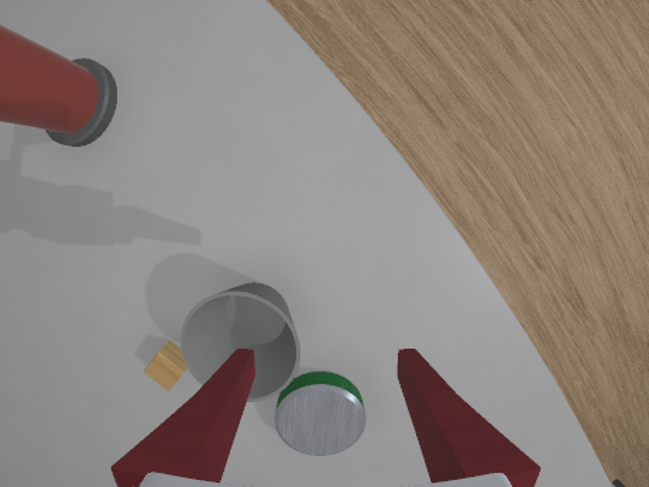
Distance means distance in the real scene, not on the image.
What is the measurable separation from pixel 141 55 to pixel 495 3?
1.347 meters

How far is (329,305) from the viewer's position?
0.339m

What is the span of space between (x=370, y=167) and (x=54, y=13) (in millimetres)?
404

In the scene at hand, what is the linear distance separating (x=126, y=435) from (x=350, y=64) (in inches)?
45.54

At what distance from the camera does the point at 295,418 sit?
317 mm

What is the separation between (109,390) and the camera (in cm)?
34.8

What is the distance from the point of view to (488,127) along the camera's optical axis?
115.3cm

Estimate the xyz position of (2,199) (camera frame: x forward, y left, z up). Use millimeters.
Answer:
(316, 374, 42)

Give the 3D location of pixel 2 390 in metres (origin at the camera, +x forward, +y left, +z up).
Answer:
(0.349, 0.439, -0.214)

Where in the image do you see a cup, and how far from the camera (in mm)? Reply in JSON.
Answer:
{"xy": [243, 331], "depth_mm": 336}

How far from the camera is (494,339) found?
13.74 inches

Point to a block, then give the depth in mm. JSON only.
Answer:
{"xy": [167, 366], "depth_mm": 312}

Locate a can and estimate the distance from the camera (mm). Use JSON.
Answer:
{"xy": [320, 414], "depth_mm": 317}

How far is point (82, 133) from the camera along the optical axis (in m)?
0.292

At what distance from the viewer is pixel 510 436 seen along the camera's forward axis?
1.208ft

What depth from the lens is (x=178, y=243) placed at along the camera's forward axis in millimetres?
328
